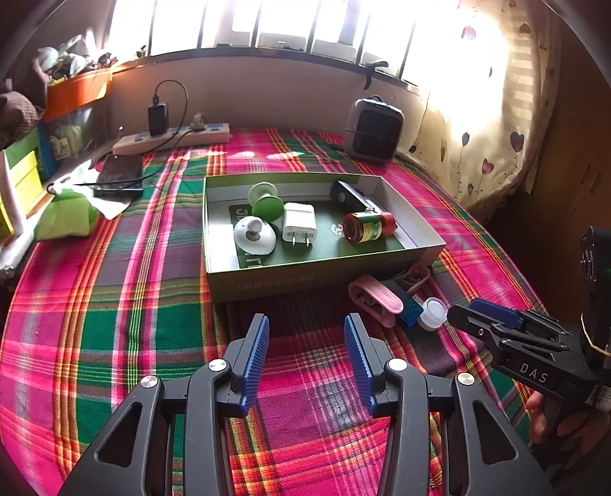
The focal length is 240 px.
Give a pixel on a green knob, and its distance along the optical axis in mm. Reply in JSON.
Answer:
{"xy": [266, 206], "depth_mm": 229}

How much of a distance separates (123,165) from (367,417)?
0.438m

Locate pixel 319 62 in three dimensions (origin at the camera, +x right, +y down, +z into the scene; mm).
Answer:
(36, -499, 442)

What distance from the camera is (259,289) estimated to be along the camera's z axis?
0.562ft

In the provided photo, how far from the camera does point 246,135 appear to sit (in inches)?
18.07

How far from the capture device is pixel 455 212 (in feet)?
1.259

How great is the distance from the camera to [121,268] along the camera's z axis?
17.1cm

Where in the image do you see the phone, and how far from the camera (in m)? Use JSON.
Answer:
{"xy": [120, 177], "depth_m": 0.239}

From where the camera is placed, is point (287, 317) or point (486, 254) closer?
point (287, 317)

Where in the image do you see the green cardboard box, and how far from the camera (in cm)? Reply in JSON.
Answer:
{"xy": [266, 280], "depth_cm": 16.7}

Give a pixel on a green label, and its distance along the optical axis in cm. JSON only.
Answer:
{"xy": [368, 227], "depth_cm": 23.0}

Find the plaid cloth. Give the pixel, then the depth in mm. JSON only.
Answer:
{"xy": [113, 323], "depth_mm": 135}

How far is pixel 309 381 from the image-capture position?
142mm

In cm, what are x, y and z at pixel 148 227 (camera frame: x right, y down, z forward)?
(-16.9, -3.4, 21.3)

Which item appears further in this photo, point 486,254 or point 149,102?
point 149,102

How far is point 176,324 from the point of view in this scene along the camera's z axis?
0.151 m

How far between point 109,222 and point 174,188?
9.8cm

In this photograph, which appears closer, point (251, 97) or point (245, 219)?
point (245, 219)

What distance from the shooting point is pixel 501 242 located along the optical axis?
2.448 ft

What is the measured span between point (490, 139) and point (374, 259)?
2.216ft

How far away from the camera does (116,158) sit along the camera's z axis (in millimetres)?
275

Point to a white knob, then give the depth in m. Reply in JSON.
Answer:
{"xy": [254, 237], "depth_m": 0.199}

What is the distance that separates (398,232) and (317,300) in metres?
0.156
